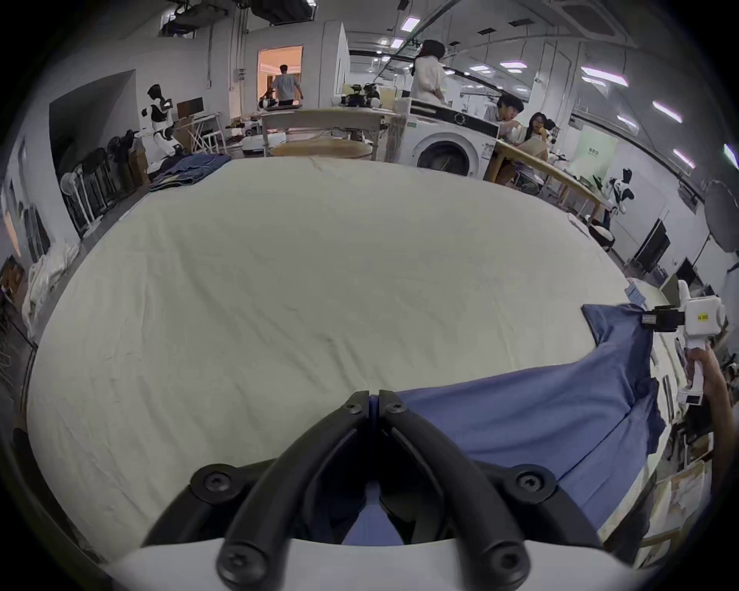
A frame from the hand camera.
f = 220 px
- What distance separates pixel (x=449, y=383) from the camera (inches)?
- Somewhere near 8.3 in.
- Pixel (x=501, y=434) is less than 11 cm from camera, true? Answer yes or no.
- no
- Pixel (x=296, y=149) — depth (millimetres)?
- About 1259 mm.
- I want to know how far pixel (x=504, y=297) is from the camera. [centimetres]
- The camera is 30.7 cm from pixel (x=504, y=297).
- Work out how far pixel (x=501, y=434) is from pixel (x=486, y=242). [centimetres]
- approx 37.6 cm
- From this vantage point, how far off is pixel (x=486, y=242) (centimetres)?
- 40.8 cm, roughly.
